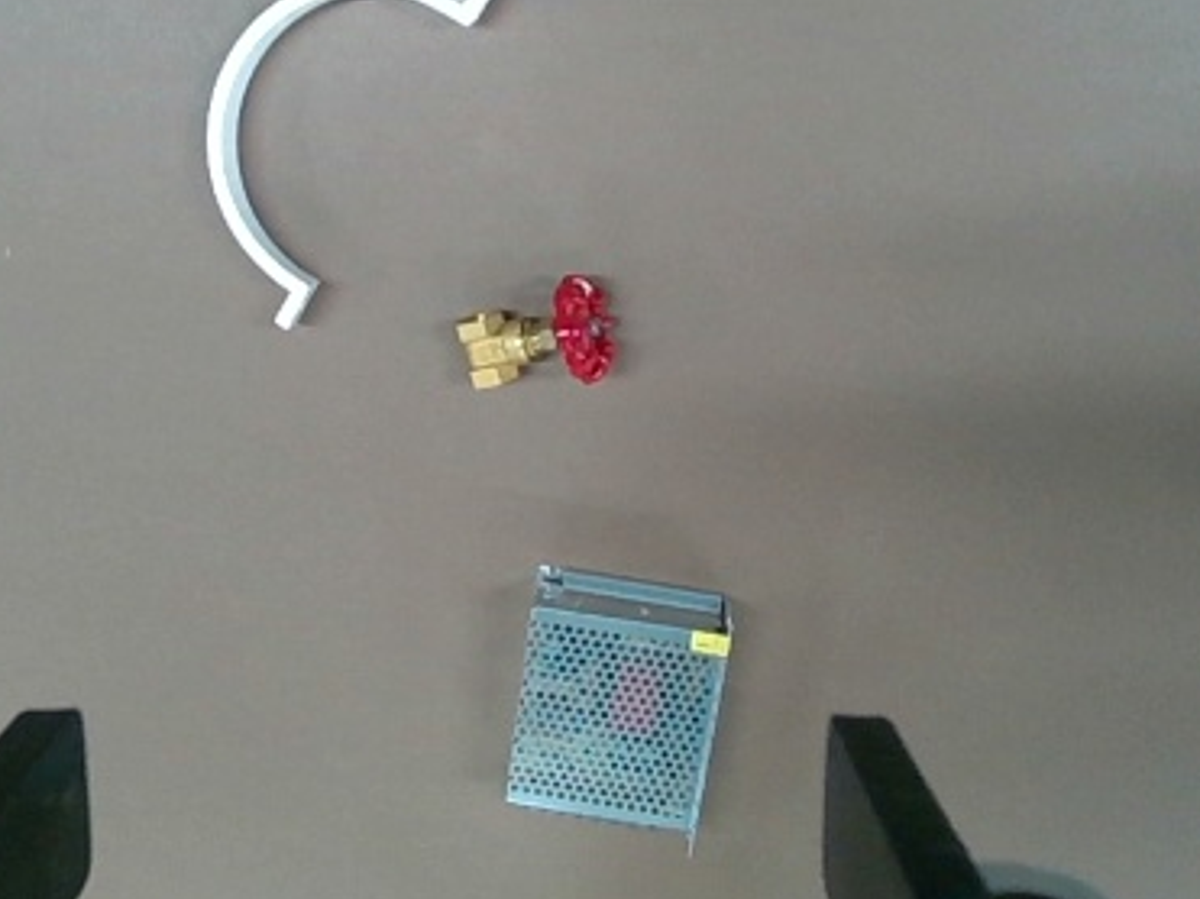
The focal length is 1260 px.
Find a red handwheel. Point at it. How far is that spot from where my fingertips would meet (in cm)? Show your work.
Where the fingertips would meet: at (455, 785), depth ≈ 16.4 cm
Red handwheel: at (583, 328), depth ≈ 58.8 cm
Forward = object depth − fingertip depth = 58.8 − 16.4 = 42.4 cm
Right of the fingertips ≈ 3.3 cm
Down from the fingertips ≈ -5.4 cm
Distance = √(forward² + right² + down²) = √(42.4² + 3.3² + (-5.4)²) = 42.9 cm
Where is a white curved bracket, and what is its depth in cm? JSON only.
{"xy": [224, 111], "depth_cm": 60.5}
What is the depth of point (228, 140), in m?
0.61
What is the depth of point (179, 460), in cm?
66.2
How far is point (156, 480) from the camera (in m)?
0.67
